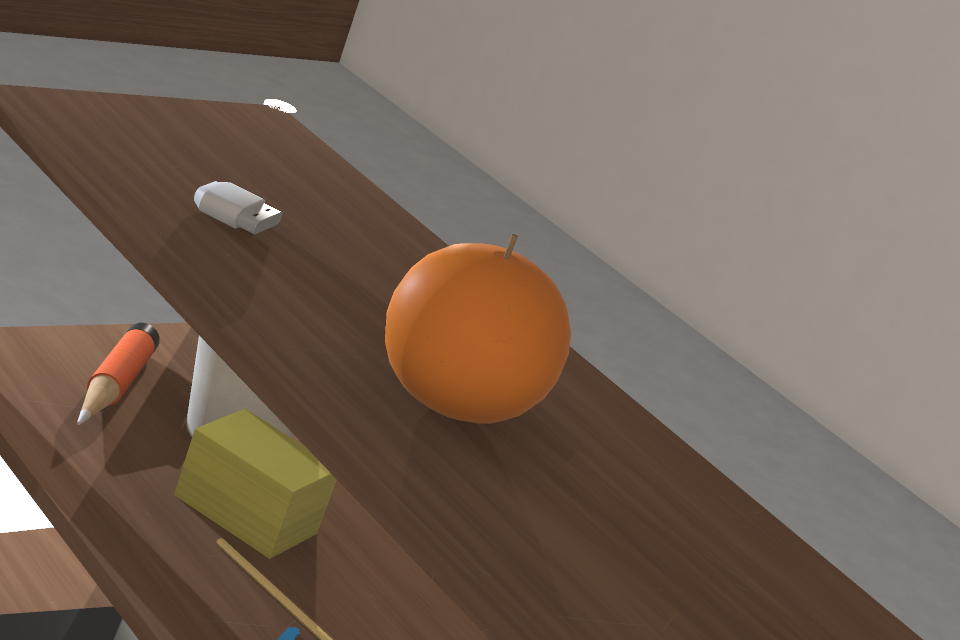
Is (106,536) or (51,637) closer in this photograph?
(106,536)

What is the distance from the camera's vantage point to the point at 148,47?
15.288ft

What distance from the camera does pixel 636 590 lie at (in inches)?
25.44

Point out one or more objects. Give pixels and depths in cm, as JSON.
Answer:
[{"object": "plug", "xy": [236, 207], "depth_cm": 81.2}]

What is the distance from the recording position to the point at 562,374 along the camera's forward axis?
0.80 m

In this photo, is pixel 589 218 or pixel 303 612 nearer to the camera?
pixel 303 612

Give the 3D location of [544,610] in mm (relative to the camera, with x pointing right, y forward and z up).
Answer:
(22, 612, -101)

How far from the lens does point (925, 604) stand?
331.0cm

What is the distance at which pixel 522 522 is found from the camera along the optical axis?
66.2 centimetres

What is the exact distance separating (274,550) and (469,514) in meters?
0.22

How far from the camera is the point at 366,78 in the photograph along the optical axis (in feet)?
16.51

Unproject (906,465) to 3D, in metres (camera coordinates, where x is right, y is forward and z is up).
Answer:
(0.912, 3.765, -0.311)

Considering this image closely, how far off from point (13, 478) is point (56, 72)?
3311mm

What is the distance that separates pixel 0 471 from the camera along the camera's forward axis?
1109mm

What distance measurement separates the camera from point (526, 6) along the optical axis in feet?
14.95

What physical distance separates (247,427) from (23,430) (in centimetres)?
11.1

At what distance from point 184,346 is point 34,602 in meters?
0.17

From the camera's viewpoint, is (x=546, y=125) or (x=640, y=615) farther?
(x=546, y=125)
